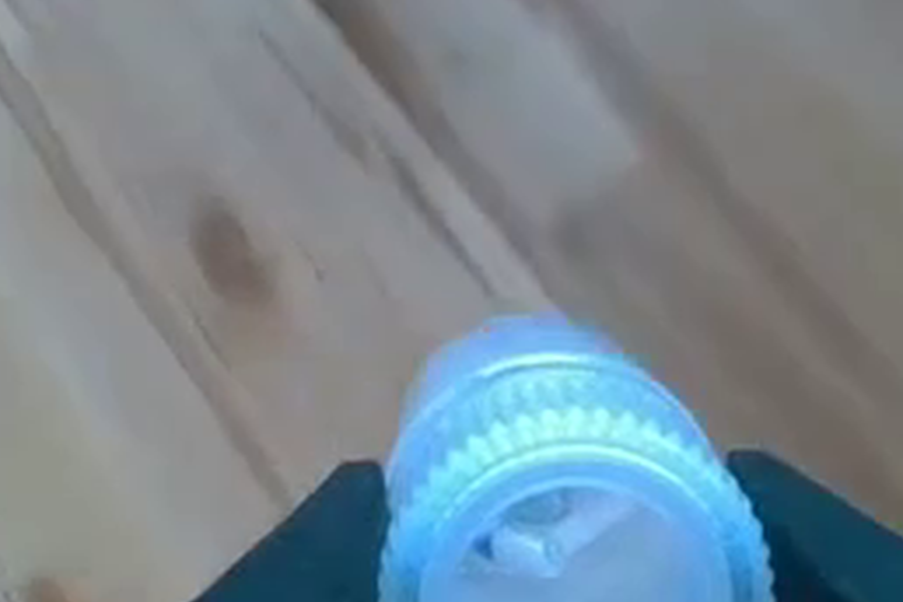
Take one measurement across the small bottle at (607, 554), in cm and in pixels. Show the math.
True span ~ 2.9 cm
Edge pixels: (386, 554), (764, 554)
Span in pixels = 764 - 386 = 378 px
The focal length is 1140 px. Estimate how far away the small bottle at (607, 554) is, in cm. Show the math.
Depth = focal length * true span / span in pixels = 1140 * 2.9 / 378 = 8.7 cm
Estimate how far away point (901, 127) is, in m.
0.274
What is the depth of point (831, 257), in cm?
27.4
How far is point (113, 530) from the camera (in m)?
0.323
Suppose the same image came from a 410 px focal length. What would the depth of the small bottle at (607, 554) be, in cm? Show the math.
Depth = focal length * true span / span in pixels = 410 * 2.9 / 378 = 3.1 cm
